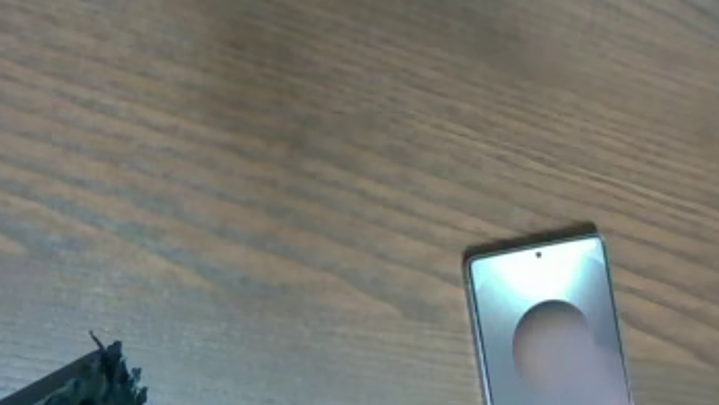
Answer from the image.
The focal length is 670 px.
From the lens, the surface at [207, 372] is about 30.2 cm away.
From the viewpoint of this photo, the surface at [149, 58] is 30.7 cm away.
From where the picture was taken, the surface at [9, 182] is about 29.2 cm away.
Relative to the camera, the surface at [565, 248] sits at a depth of 33.4 cm.
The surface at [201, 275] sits 30.5 cm from the camera.
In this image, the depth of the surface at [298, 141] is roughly 31.8 cm.
